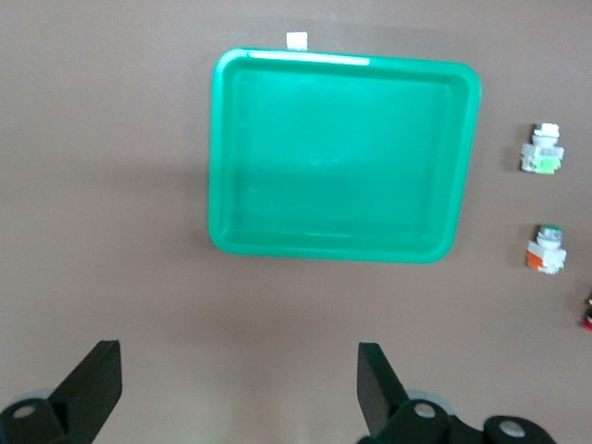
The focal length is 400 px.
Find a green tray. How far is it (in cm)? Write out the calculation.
Location: (340, 152)
Edges: (211, 149), (467, 163)
Size in pixels = √((467 - 211)² + (163 - 149)²) = 256 px
Actual size ≈ 33.0 cm
Depth = focal length × actual size / size in pixels = 400 × 33.0 / 256 = 51.6 cm
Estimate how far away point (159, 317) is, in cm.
59.7
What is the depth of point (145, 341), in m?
0.607
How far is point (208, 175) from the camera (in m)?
0.545
